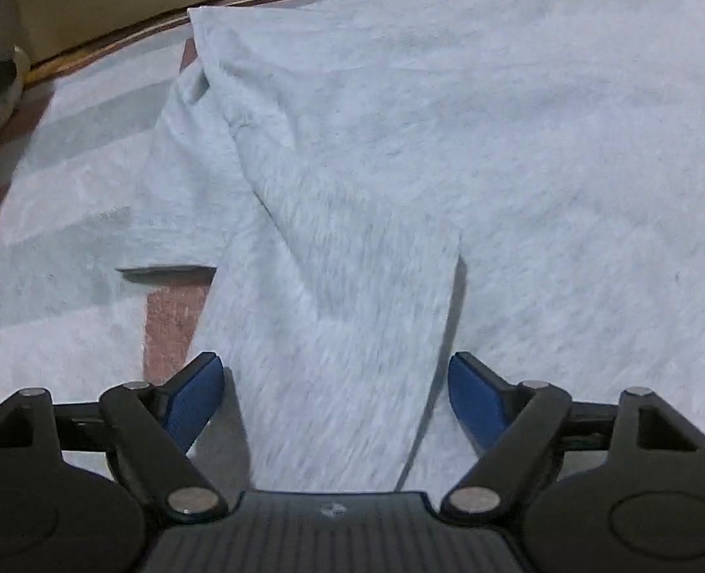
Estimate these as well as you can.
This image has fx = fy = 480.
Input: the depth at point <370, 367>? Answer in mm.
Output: ~161 millimetres
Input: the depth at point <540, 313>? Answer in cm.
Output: ~15.8 centimetres
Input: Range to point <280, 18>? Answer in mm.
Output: ~291 millimetres
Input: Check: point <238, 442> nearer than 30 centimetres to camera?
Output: yes
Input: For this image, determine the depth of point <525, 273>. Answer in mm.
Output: ~166 millimetres
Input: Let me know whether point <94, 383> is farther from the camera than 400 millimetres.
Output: no
